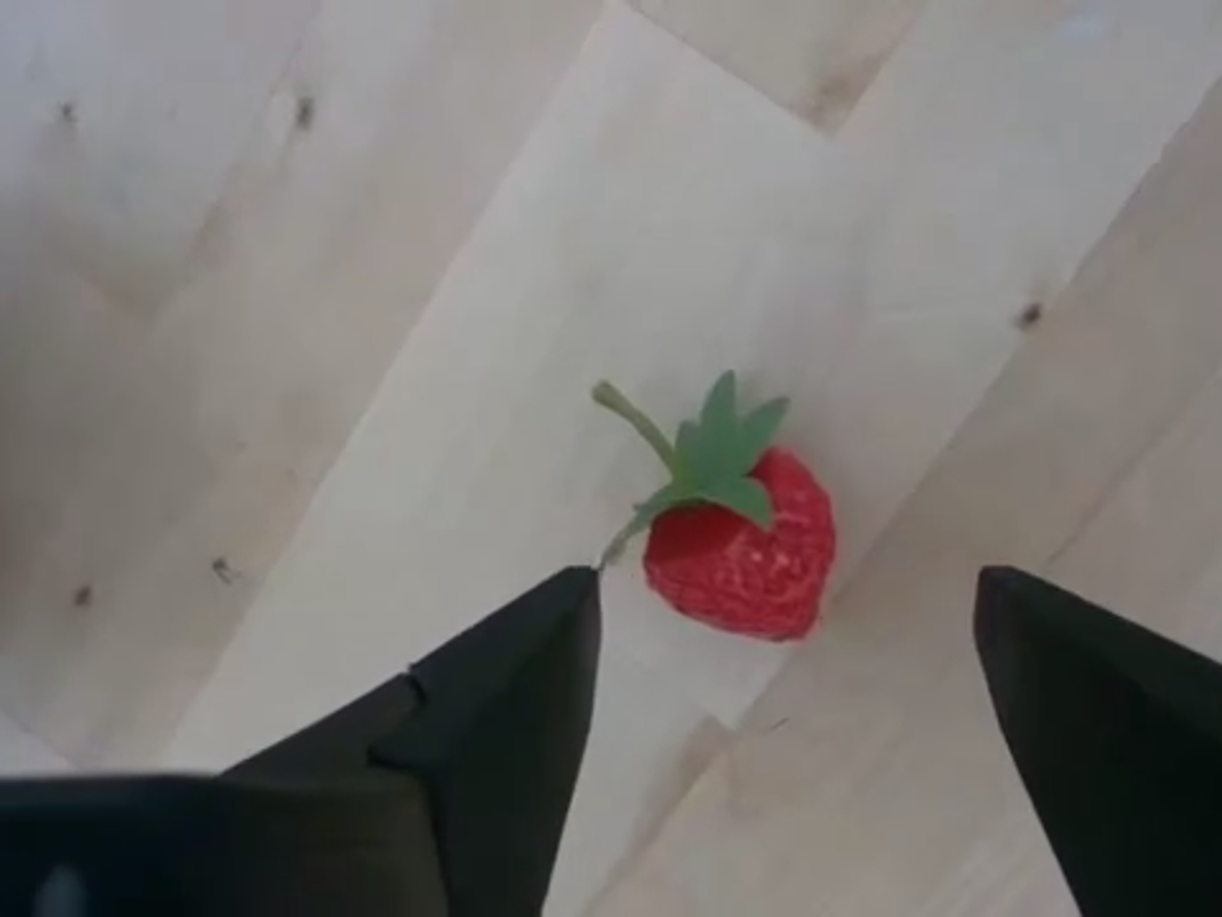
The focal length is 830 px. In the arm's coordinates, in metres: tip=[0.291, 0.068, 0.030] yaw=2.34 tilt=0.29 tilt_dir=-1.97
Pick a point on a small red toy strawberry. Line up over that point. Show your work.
Small red toy strawberry: at (739, 518)
Going straight down, the gripper lands at: (799, 572)
Error right in the picture ≈ -0.009 m
Error up in the picture ≈ 0.009 m
Picture right, in the arm's axes = (cos(yaw), sin(yaw)) = (cos(2.34), sin(2.34)) = (-0.696, 0.718)
Picture up, in the arm's axes = (-sin(yaw), cos(yaw)) = (-0.718, -0.696)
Move = error right · picture right + error up · picture up = -0.009 · (-0.696, 0.718) + 0.009 · (-0.718, -0.696) = (0.000, -0.013) m
New position = tip + move = (0.291, 0.068) + (0.000, -0.013) = (0.291, 0.055) m
Length of the move = √(0.000² + (-0.013)²) = 0.013 m
Lined up already (within 0.02 m)? 0.013 < 0.02, so yes
